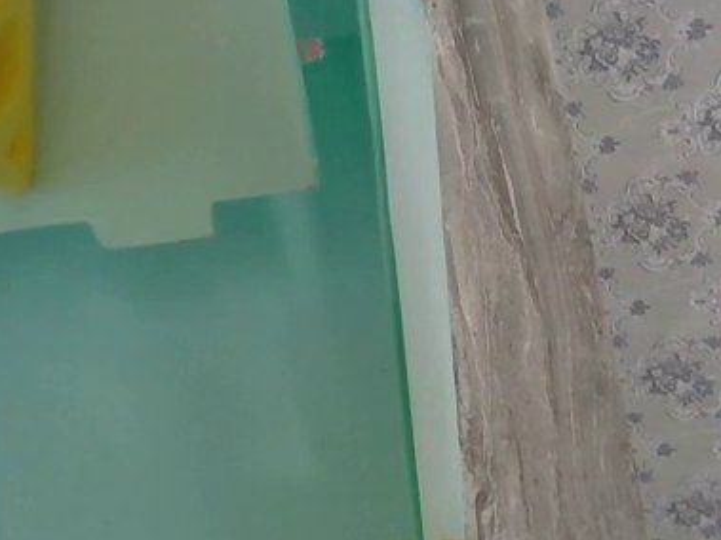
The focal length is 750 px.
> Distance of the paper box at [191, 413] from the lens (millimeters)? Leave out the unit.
133
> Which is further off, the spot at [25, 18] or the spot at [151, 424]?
spot at [151, 424]
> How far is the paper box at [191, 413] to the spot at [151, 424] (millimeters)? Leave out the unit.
8
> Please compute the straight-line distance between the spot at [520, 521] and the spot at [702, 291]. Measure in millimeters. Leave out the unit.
221
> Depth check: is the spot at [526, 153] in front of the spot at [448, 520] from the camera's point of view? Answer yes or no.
no
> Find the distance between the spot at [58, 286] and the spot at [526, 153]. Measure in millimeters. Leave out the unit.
306
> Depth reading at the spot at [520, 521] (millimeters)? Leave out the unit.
356
